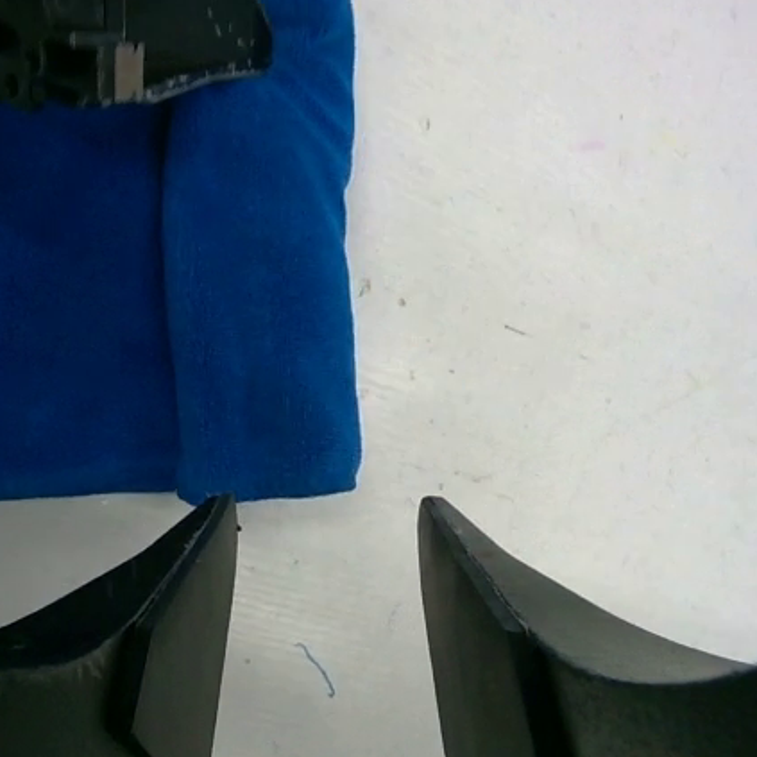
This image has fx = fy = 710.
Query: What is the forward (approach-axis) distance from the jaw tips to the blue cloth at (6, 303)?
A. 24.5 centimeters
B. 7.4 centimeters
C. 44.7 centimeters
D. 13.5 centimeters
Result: B
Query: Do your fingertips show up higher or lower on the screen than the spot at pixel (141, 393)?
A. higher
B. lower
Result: B
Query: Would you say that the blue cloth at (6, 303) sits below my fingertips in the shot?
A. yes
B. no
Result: B
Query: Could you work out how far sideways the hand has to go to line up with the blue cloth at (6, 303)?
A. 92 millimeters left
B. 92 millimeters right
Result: A
